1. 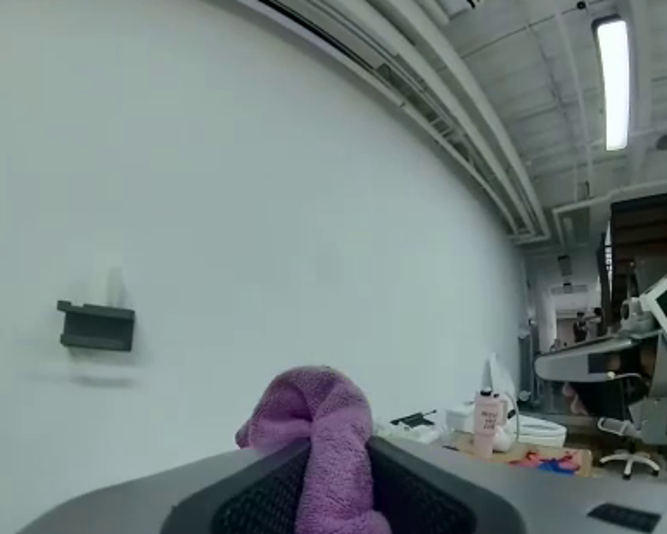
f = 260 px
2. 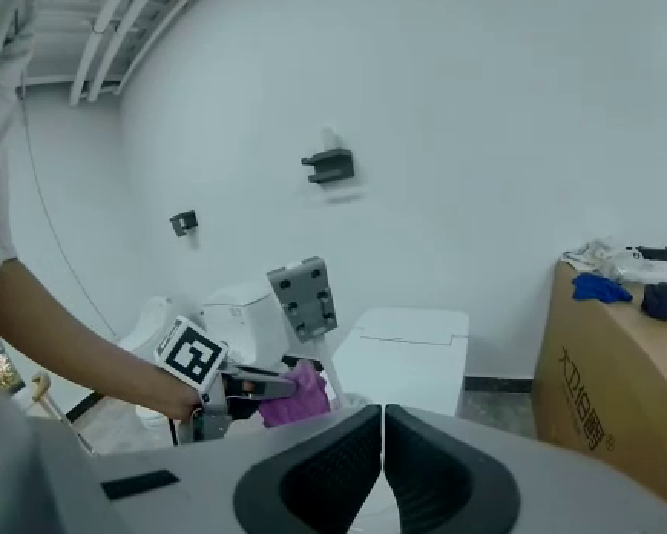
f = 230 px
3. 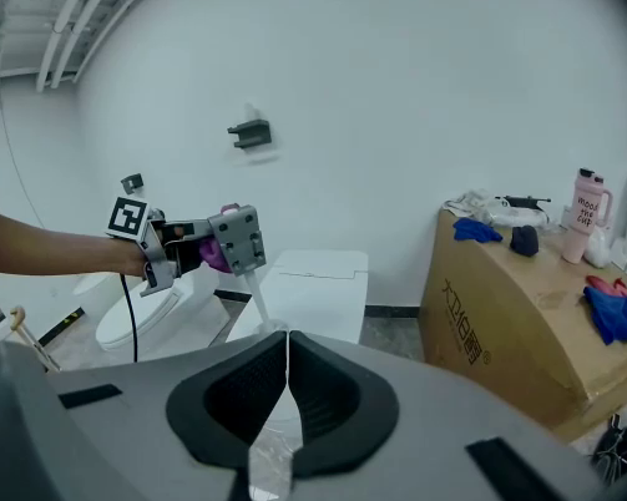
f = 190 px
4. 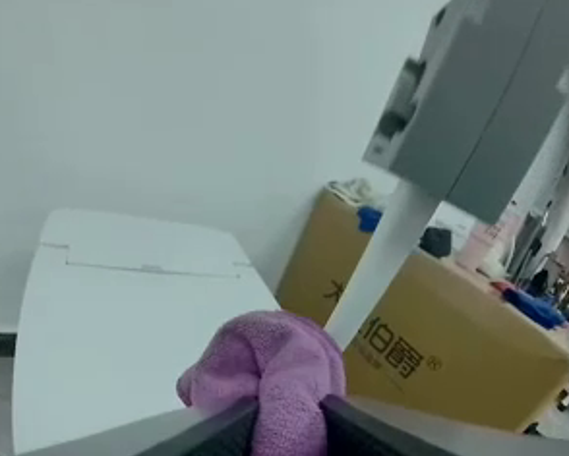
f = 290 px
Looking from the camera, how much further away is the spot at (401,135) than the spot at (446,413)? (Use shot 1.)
~0.42m.
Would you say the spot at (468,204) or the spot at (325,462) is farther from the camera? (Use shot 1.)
The spot at (468,204).
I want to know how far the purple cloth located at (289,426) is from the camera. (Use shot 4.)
~0.08m.
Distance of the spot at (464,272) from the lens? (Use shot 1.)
~1.81m.
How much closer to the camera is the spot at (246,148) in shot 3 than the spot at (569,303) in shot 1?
2.85m.
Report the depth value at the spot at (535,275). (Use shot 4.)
~4.40m.
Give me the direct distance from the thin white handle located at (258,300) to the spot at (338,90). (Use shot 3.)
~0.82m.
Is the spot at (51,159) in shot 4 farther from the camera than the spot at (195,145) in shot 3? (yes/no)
No.
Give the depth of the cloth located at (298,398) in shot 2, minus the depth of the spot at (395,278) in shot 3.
-0.62m.
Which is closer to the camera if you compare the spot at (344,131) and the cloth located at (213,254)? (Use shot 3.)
The cloth located at (213,254).
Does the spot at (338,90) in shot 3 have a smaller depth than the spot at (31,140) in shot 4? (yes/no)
No.
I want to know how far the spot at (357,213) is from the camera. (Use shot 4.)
~0.81m.
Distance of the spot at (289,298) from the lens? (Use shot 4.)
~0.98m.
